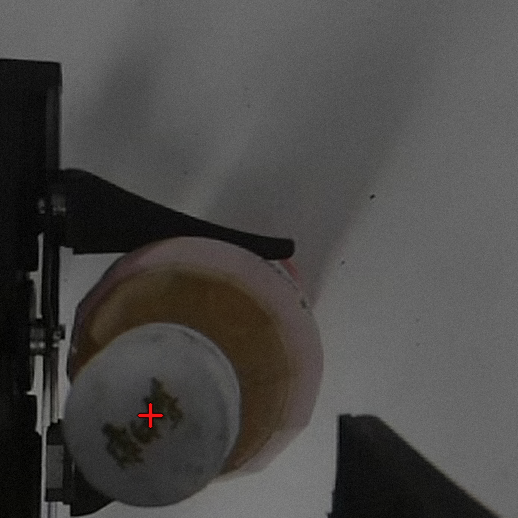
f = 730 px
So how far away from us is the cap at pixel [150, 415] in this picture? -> 0.100 m.
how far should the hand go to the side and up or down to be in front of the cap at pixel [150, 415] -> Left by 0.004 m, then up by 0.020 m.
